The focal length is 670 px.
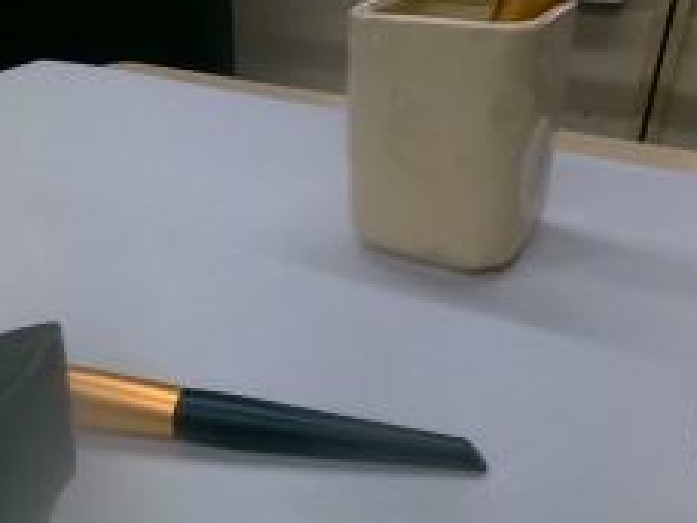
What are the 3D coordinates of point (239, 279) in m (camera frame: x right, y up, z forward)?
(-0.049, -0.009, 0.301)

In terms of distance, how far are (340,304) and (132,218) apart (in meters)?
0.14

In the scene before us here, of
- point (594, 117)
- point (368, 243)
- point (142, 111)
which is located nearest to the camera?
point (368, 243)

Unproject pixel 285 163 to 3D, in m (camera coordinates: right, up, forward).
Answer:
(-0.040, 0.061, 0.423)

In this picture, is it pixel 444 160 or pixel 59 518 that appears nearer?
pixel 59 518

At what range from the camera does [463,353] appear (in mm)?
253

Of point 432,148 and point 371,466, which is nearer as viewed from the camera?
point 371,466

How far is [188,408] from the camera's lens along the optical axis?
0.21 meters

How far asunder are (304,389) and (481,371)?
6.5 cm

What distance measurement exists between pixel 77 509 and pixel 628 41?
1445mm

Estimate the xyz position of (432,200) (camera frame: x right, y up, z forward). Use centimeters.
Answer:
(3.6, 2.6, 28.7)

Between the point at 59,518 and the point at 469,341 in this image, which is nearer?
the point at 59,518

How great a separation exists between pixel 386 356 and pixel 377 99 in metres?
0.11

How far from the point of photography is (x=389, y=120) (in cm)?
28.1

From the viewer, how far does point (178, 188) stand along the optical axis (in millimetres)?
391

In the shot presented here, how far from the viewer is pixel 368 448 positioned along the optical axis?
0.665 feet

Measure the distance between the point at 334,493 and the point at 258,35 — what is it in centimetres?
174.4

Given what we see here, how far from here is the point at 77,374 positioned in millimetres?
215

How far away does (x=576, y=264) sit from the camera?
1.016ft

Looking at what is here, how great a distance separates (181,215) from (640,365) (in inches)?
9.28

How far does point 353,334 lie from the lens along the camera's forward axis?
10.39 inches

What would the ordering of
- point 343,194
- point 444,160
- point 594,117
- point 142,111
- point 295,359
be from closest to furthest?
point 295,359, point 444,160, point 343,194, point 142,111, point 594,117

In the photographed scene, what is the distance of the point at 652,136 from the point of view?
4.718 feet
